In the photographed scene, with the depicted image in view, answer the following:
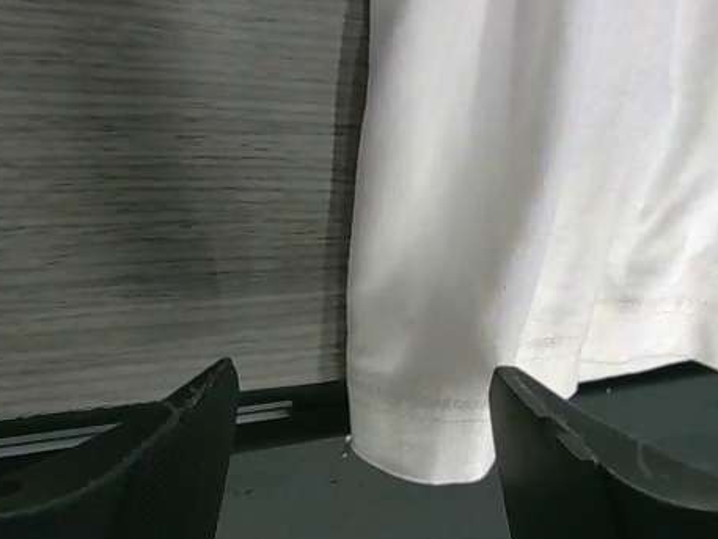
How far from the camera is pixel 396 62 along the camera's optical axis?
14.2 cm

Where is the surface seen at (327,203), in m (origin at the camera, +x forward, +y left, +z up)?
(0.159, 0.008, 0.017)

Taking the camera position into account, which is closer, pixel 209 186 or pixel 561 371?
pixel 209 186

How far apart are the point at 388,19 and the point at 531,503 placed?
4.21 inches

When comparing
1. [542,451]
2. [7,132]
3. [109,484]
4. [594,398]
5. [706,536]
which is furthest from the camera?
[594,398]

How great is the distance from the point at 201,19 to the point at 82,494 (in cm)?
9.8

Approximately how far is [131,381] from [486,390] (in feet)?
0.302

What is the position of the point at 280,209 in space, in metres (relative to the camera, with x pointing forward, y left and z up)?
(0.155, 0.019, 0.015)

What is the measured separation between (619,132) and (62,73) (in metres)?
0.137

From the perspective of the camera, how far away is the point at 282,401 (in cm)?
18.0

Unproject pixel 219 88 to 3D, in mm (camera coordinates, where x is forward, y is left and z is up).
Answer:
(138, 31, 39)

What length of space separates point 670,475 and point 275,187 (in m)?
0.106

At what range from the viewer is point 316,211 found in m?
0.158

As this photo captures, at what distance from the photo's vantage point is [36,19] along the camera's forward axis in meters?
0.121

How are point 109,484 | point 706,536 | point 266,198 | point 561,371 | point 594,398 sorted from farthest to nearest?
point 594,398 → point 561,371 → point 266,198 → point 109,484 → point 706,536

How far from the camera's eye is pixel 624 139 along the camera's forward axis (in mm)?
170

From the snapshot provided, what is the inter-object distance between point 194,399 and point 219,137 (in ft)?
0.197

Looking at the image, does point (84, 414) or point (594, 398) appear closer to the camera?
point (84, 414)

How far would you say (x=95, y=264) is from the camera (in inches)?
5.67

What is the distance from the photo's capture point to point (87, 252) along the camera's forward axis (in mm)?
142

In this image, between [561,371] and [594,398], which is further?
[594,398]

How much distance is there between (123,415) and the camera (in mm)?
164

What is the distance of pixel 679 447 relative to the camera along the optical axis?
264mm
